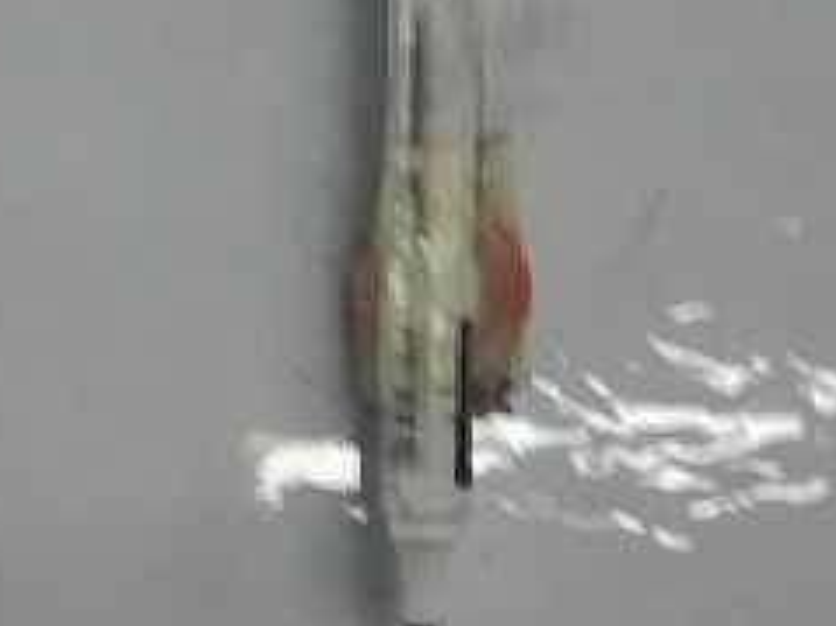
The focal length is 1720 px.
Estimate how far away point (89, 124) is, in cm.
29.5
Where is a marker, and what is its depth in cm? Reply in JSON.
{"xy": [438, 299], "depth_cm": 27.1}
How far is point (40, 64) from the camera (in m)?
0.294
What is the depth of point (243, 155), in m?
0.296
